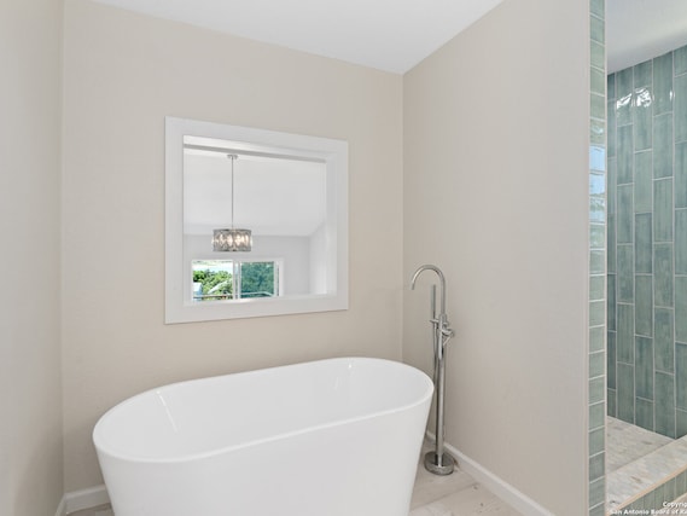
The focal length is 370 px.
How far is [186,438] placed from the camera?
1729 mm

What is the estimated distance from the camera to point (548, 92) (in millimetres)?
1680

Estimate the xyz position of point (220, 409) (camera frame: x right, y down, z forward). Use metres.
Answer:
(-0.64, 0.78, 1.85)

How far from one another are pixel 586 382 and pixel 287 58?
7.58ft

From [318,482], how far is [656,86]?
2.53 m

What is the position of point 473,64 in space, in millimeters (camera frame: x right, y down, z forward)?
(719, -1072, 2065)

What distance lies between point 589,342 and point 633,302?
0.83 metres

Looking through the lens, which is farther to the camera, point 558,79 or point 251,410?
point 251,410

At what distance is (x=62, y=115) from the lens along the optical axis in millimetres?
1708

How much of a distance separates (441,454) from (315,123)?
2143 mm

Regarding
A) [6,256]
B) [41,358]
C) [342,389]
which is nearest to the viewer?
[6,256]

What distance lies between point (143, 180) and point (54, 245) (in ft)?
1.68

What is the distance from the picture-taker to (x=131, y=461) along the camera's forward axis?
1.12 m

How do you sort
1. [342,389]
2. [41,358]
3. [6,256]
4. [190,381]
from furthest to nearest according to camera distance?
[342,389] > [190,381] > [41,358] > [6,256]

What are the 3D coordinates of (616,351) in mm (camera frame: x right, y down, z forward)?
(1548, 530, 2156)

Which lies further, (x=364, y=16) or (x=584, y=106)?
(x=364, y=16)

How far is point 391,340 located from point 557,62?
6.03ft

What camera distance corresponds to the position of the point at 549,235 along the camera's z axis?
168 centimetres

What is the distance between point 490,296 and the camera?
1975 millimetres

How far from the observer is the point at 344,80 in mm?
2441

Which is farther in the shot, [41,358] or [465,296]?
[465,296]

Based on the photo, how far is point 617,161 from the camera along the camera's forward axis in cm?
206

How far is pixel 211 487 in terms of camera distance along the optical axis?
1176 mm
